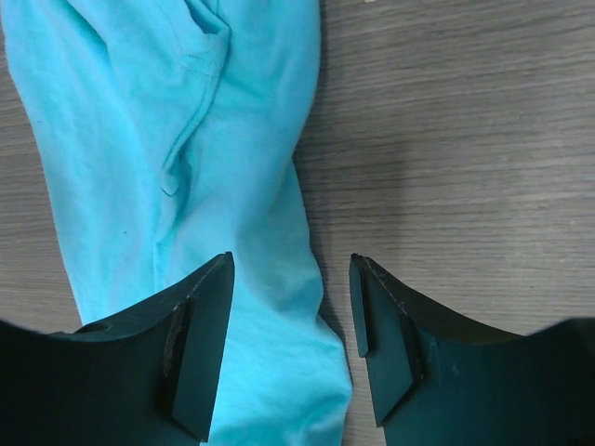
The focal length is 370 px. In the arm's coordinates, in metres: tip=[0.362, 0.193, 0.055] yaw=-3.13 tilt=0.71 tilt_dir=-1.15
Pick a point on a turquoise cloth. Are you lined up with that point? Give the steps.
Turquoise cloth: at (168, 106)
Where the gripper would land, going straight down: (310, 249)
Gap right in the image ≈ -0.061 m
Gap up in the image ≈ 0.065 m
Image right, in the arm's axes = (cos(yaw), sin(yaw)) = (cos(-3.13), sin(-3.13)) = (-1.000, -0.012)
Image up, in the arm's axes = (-sin(yaw), cos(yaw)) = (0.012, -1.000)
Move = gap right × image right + gap up × image up = -0.061 × (-1.000, -0.012) + 0.065 × (0.012, -1.000) = (0.062, -0.064) m
Target = tip + move = (0.362, 0.193) + (0.062, -0.064) = (0.424, 0.129) m
Distance to move = √(0.062² + (-0.064)²) = 0.089 m
Lined up (within 0.02 m)? 0.089 ≥ 0.02, so no
